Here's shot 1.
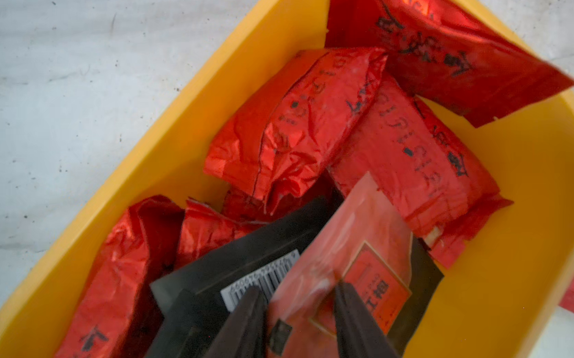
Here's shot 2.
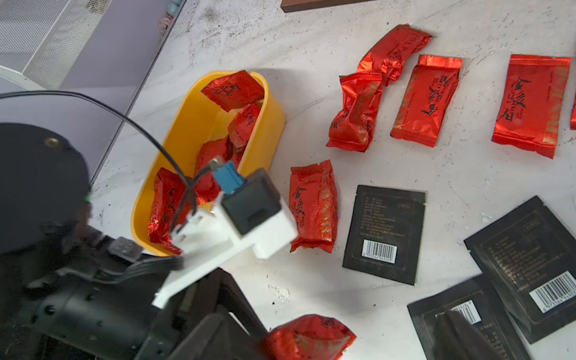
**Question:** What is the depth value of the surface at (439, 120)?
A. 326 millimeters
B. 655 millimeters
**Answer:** A.

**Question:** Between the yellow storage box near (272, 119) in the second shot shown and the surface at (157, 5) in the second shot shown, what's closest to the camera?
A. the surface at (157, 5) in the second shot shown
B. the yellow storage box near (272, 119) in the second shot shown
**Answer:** B.

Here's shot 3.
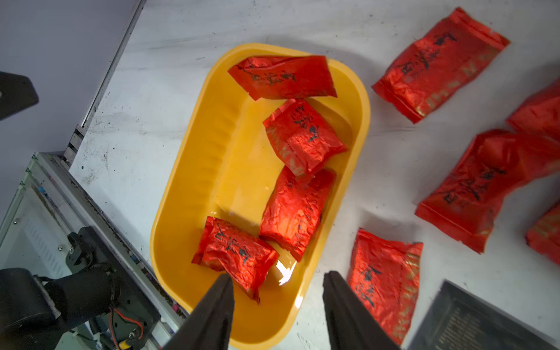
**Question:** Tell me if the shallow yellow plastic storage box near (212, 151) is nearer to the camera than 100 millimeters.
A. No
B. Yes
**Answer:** A.

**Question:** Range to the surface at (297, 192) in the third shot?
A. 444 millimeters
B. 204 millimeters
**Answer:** B.

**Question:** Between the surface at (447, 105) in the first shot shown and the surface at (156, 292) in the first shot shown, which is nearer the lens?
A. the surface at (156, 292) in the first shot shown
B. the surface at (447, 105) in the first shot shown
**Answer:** A.

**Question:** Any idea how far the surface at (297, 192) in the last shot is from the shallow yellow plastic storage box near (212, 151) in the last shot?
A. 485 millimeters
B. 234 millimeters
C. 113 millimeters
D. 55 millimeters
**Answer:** C.

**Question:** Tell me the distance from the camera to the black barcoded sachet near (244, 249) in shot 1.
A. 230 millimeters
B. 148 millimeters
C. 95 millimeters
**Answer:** C.

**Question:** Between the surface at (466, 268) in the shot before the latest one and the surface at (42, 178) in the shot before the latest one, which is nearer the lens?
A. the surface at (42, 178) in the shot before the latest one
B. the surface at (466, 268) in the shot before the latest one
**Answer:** A.

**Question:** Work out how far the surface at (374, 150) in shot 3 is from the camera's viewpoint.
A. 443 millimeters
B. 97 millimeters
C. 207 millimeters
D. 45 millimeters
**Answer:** C.

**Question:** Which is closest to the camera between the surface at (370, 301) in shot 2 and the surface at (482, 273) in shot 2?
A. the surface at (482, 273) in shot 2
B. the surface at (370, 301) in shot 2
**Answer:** A.

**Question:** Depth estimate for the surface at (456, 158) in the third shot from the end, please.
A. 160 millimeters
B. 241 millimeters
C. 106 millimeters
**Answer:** C.

